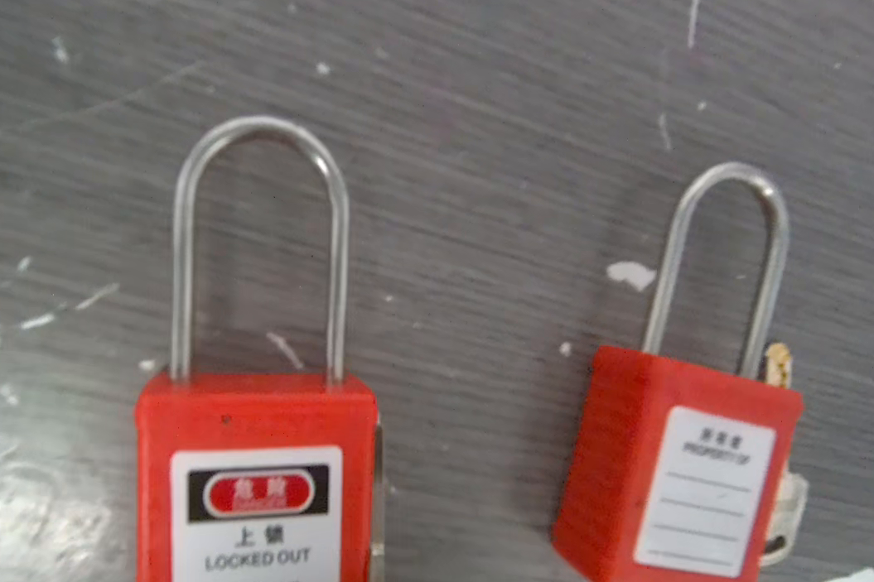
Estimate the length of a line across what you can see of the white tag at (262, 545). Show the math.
True size ≈ 2.7 cm
Opposite edges: (171, 547), (340, 545)
Size in pixels = √((340 − 171)² + (547 − 545)²) = 169 px
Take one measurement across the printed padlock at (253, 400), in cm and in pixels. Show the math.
True size ≈ 3.7 cm
Opposite edges: (138, 400), (375, 401)
Size in pixels = √((375 − 138)² + (401 − 400)²) = 237 px
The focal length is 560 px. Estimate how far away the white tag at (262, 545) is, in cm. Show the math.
Depth = focal length × true size / size in pixels = 560 × 2.7 / 169 = 8.9 cm
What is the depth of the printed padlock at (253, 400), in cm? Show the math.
Depth = focal length × true size / size in pixels = 560 × 3.7 / 237 = 8.7 cm
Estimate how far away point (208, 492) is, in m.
0.089
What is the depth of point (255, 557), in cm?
9.1
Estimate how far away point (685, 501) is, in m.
0.112
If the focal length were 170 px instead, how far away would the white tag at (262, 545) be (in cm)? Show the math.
Depth = focal length × true size / size in pixels = 170 × 2.7 / 169 = 2.7 cm
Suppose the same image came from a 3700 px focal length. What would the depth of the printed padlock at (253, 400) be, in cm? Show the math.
Depth = focal length × true size / size in pixels = 3700 × 3.7 / 237 = 57.8 cm
